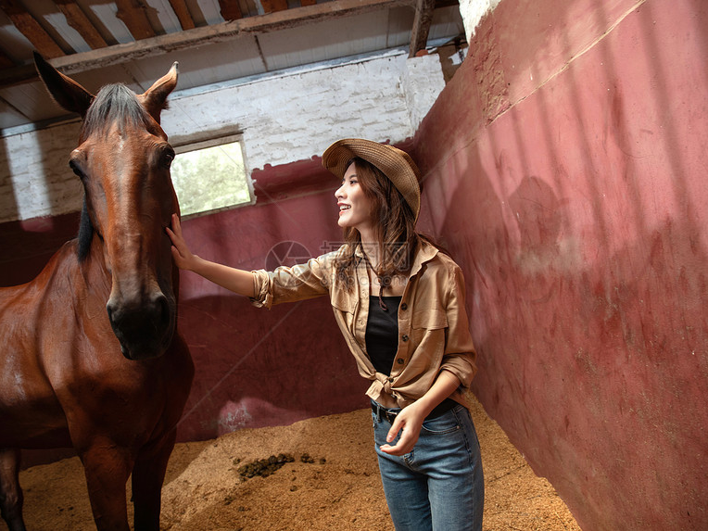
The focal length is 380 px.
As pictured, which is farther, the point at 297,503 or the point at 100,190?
the point at 297,503

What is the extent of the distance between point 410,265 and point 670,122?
80 cm

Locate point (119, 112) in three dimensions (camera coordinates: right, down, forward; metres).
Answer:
(-0.91, -0.59, 1.41)

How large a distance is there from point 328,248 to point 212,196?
132 cm

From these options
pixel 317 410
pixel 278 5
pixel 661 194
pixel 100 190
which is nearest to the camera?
pixel 661 194

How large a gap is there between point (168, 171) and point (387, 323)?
1098mm

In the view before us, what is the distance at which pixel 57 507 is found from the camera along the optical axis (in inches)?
112

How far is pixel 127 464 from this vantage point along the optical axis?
5.09ft

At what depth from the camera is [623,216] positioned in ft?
4.17

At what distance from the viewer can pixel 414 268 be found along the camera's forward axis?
1290 mm

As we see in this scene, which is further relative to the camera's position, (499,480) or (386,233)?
(499,480)

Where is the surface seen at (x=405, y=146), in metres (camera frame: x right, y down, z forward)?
(0.50, -1.17, 3.73)

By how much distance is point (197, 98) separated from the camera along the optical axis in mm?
3733

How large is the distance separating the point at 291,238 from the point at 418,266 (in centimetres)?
248

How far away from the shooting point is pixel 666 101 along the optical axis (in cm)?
104

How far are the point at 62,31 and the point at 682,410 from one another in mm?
4346

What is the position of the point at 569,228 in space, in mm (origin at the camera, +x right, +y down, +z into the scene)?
(875, -151, 1575)

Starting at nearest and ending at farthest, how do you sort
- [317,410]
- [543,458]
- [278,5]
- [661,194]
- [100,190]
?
[661,194] → [100,190] → [543,458] → [278,5] → [317,410]

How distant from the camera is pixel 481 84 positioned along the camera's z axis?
2.13 meters

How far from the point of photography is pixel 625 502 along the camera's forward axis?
148cm

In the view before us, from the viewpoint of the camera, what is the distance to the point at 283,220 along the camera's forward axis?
361cm

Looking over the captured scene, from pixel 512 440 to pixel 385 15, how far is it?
11.8 ft

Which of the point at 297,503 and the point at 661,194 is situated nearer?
the point at 661,194
